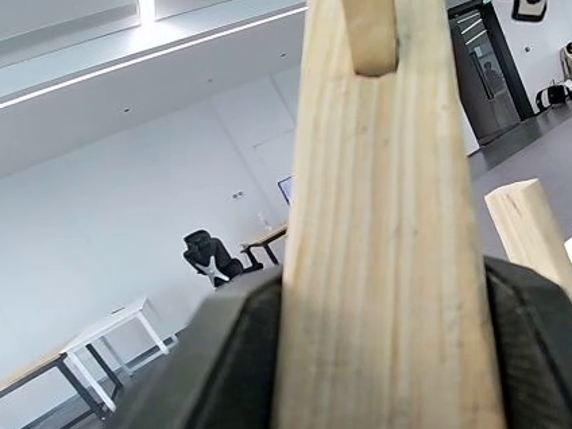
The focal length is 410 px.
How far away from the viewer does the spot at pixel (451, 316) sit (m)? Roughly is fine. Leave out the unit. 0.07
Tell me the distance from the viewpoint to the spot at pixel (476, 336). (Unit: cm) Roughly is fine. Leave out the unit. 6
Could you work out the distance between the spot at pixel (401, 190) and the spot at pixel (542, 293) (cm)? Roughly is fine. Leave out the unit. 3
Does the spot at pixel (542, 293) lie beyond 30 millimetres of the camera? yep
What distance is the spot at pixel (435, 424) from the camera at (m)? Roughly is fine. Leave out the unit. 0.06
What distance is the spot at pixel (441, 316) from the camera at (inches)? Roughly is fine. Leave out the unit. 3
